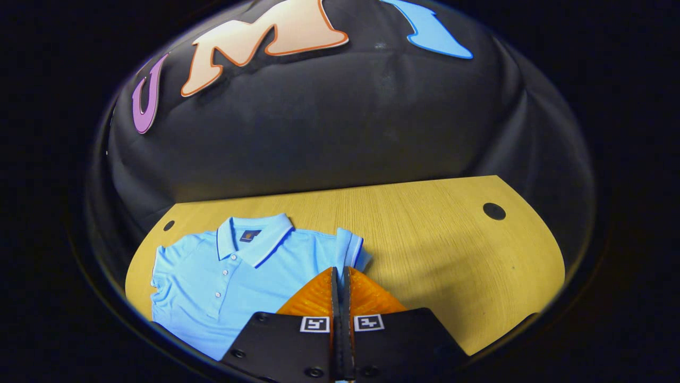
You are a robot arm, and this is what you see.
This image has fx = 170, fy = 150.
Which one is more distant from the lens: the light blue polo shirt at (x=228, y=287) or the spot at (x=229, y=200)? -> I'd go with the spot at (x=229, y=200).
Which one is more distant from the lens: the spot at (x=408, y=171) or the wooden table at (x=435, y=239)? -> I'd go with the spot at (x=408, y=171).
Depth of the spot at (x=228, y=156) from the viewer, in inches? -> 12.3 inches from the camera.
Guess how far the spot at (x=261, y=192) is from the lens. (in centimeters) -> Close to 39.2 centimeters.
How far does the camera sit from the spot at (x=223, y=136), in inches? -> About 11.0 inches from the camera.
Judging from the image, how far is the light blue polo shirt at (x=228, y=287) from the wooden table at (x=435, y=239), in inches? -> approx 13.1 inches
